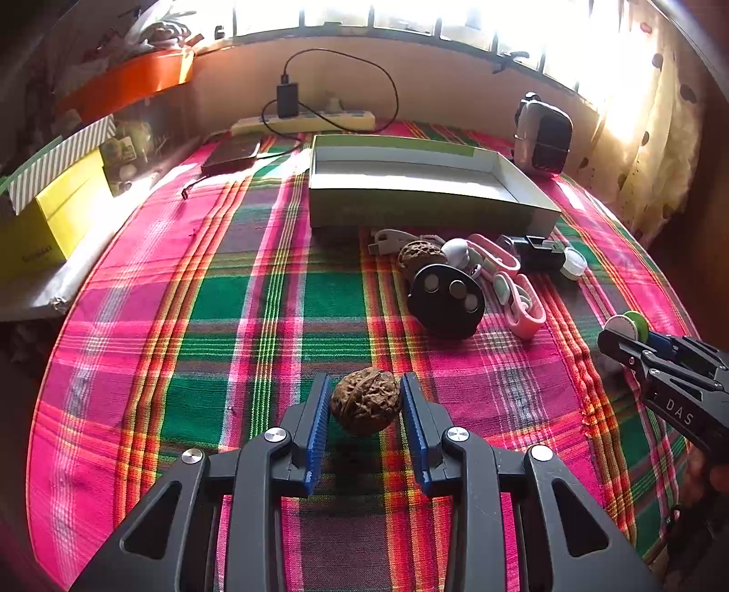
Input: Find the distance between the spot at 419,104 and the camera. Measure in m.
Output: 0.482m
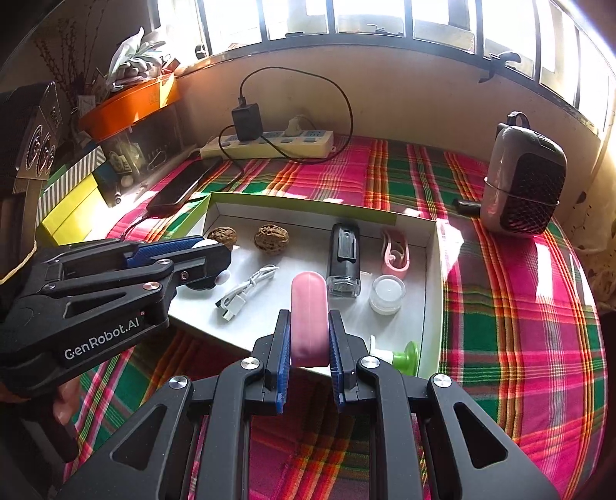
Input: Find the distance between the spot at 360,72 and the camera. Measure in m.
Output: 0.325m
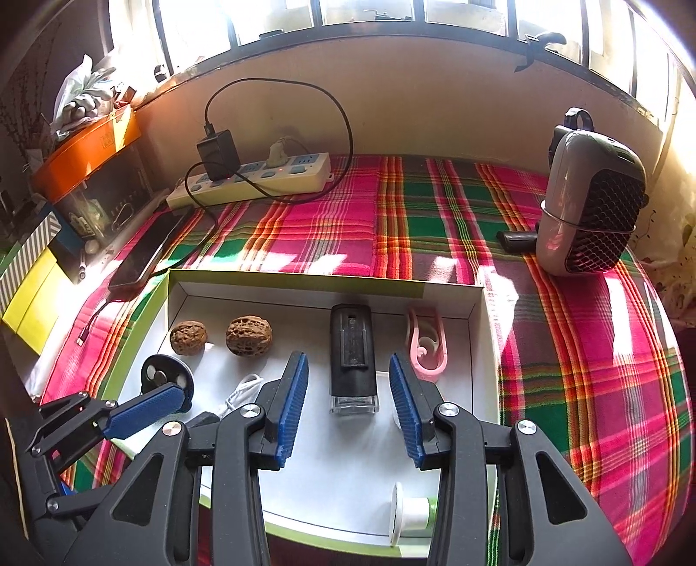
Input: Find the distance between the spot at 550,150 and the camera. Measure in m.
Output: 0.181m
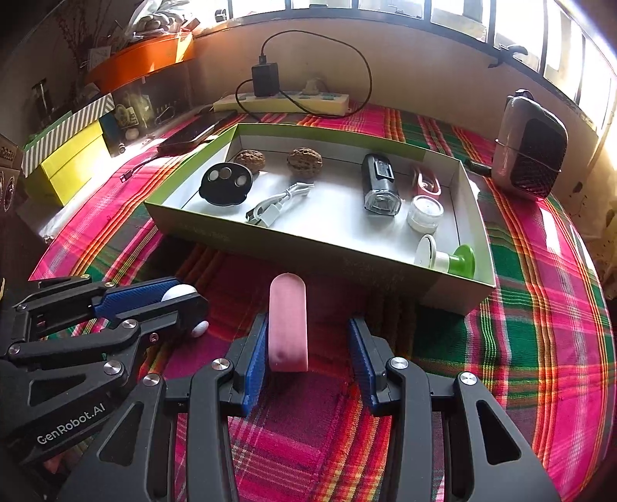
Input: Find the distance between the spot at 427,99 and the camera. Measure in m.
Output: 0.355m
